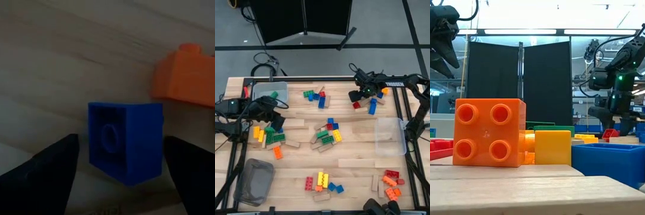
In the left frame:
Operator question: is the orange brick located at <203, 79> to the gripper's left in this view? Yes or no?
no
